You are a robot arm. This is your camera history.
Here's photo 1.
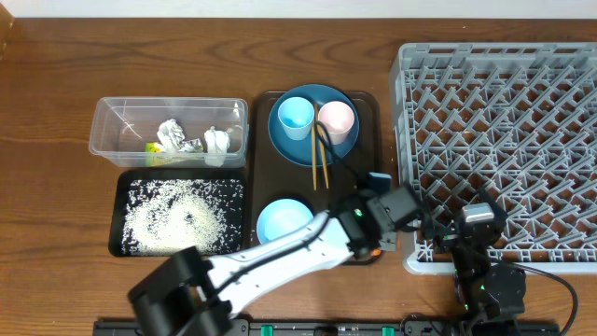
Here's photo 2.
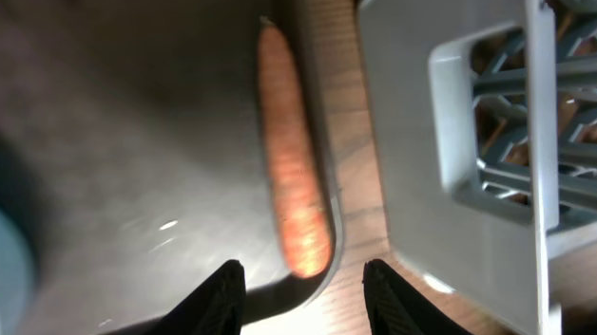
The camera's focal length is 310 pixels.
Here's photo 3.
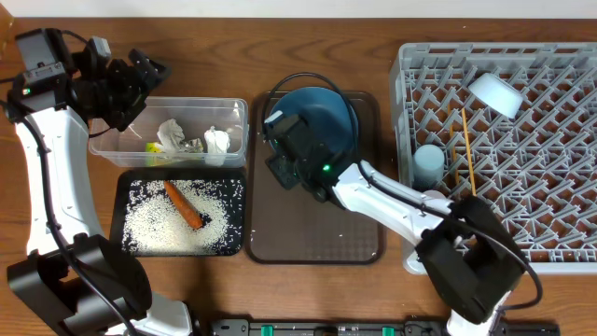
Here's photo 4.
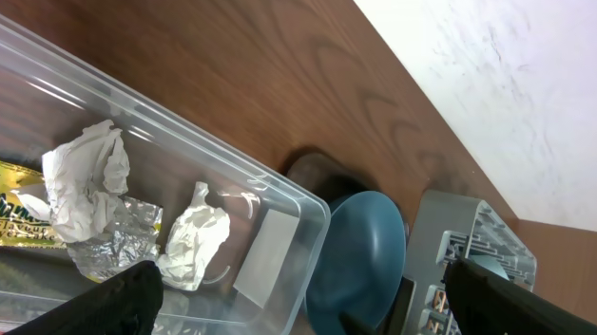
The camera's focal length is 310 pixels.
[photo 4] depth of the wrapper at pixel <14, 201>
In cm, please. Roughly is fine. 21 centimetres
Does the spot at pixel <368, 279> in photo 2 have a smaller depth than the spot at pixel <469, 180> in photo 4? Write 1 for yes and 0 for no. 1
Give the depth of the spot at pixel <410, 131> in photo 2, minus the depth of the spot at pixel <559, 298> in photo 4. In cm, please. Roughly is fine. -72 centimetres
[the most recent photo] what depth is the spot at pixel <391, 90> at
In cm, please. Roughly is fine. 51 centimetres
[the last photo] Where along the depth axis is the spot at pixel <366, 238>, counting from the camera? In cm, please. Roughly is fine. 46 centimetres
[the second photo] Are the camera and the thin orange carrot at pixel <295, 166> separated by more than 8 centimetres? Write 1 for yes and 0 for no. 1
